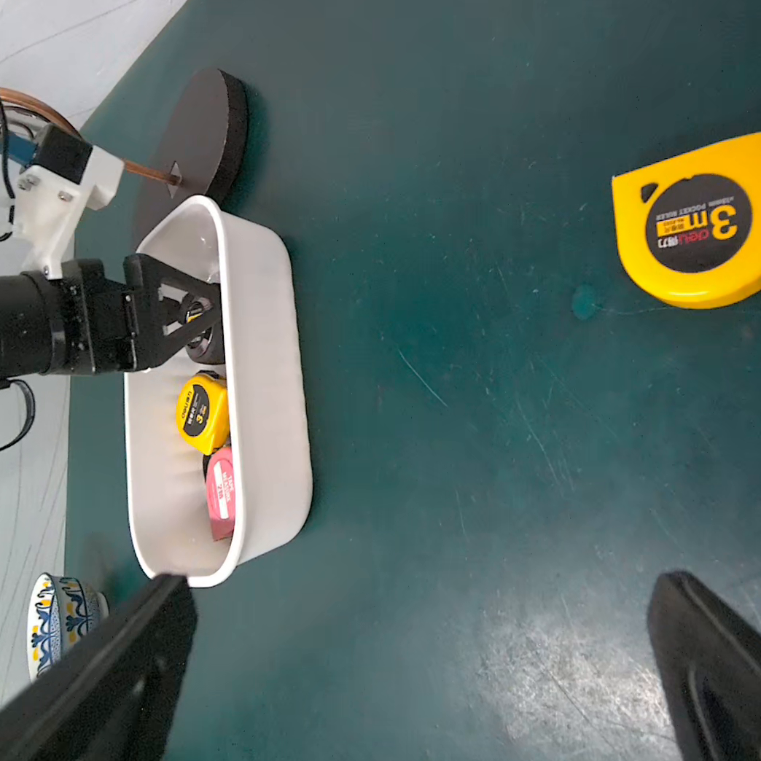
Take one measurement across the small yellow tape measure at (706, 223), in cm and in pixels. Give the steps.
True size ≈ 5.6 cm
Edge pixels: (689, 152), (727, 305)
Size in the image = √((727 − 689)² + (305 − 152)²) = 158 px
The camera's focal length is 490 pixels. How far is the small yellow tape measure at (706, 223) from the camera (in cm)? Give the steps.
Depth = focal length × true size / size in the image = 490 × 5.6 / 158 = 17.4 cm
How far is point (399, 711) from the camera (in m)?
0.280
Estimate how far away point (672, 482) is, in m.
0.202
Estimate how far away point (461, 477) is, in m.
0.267
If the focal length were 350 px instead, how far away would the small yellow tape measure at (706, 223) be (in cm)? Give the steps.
Depth = focal length × true size / size in the image = 350 × 5.6 / 158 = 12.4 cm
